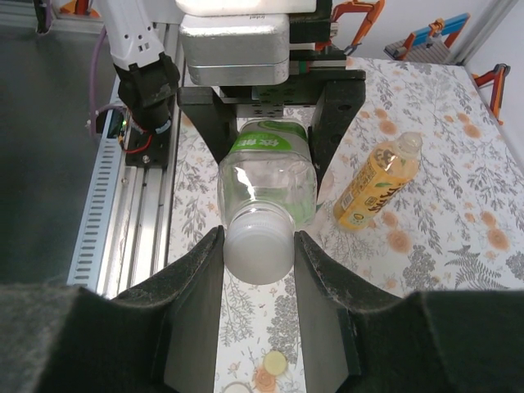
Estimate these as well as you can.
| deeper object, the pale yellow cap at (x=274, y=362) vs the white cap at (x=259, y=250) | The pale yellow cap. |
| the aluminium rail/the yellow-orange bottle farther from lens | The aluminium rail. |
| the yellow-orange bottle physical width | 55 millimeters. |
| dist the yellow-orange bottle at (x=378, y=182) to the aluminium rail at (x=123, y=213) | 383 millimeters. |
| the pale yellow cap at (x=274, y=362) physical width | 31 millimeters. |
